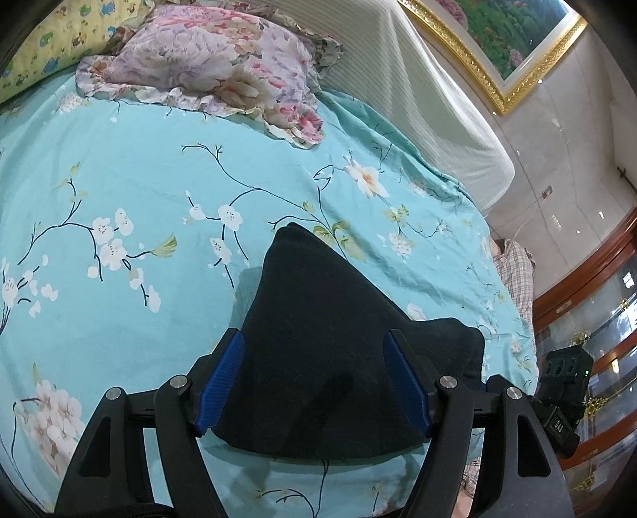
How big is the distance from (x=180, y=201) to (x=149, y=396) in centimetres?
19.3

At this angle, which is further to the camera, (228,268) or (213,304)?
(228,268)

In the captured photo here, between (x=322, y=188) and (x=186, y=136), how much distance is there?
0.21 m

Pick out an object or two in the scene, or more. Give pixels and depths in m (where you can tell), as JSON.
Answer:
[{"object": "black pants", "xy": [327, 351]}, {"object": "striped headboard", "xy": [418, 108], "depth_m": 0.505}, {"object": "pink floral pillow", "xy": [215, 72], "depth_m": 0.268}, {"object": "turquoise floral bedspread", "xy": [139, 207], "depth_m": 0.176}]

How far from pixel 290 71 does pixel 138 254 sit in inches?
15.50

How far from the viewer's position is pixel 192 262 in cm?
18.5

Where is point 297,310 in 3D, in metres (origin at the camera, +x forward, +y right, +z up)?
(0.155, -0.009, -0.027)

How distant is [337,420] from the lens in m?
0.13

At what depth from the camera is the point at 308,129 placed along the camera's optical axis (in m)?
0.40

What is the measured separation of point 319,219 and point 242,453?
0.26 meters

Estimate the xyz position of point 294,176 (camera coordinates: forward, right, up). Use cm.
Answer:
(32.1, -2.6, 12.6)

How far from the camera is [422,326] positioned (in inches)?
8.07

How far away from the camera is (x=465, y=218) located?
2.236 feet

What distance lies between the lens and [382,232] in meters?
0.39

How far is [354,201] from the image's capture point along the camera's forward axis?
387mm

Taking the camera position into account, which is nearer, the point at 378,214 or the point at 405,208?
the point at 378,214

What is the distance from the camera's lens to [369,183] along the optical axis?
452 mm

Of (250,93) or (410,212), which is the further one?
(410,212)
